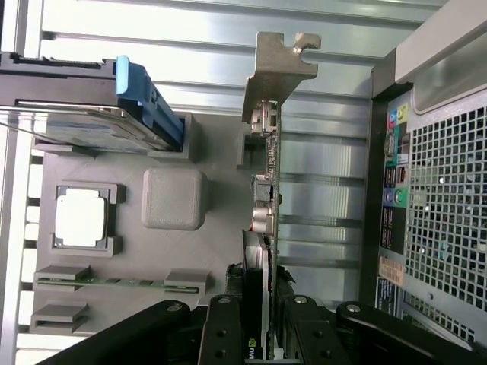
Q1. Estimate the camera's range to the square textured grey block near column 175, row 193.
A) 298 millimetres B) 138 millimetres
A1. B

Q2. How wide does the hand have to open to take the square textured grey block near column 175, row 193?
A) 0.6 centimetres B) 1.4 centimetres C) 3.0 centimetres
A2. C

